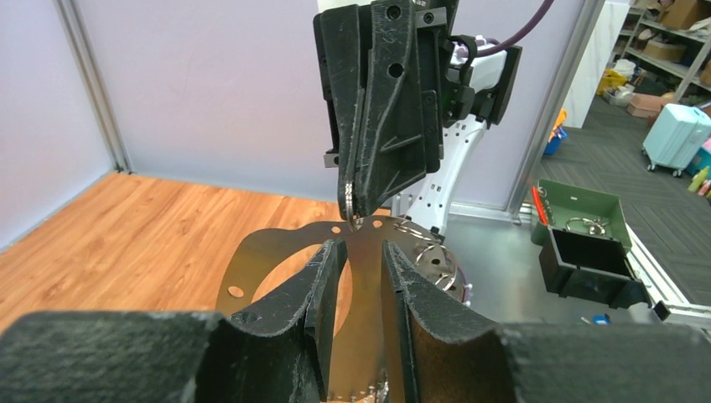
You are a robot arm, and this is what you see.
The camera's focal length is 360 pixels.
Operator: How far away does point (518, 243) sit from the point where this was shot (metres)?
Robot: 0.806 metres.
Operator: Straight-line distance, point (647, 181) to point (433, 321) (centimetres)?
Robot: 367.8 centimetres.
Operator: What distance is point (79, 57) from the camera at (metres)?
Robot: 0.788 metres.
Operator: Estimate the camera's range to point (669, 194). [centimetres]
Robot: 278.2 centimetres.
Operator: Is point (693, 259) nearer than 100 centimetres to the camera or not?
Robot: No.
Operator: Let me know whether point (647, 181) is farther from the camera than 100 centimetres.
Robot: Yes.
